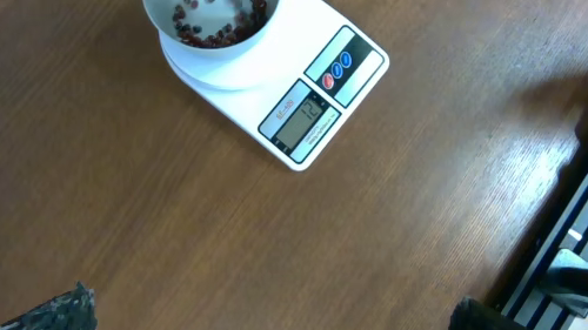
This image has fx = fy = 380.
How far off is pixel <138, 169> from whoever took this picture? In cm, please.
It's about 38.4 centimetres away.
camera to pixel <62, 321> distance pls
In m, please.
It's roughly 0.079 metres from the lens.
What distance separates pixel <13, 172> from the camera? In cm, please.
37.8 centimetres, roughly.
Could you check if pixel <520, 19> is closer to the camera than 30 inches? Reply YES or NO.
YES
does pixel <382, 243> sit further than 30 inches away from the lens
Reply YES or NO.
NO
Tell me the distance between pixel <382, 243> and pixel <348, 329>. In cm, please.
~9.0 centimetres
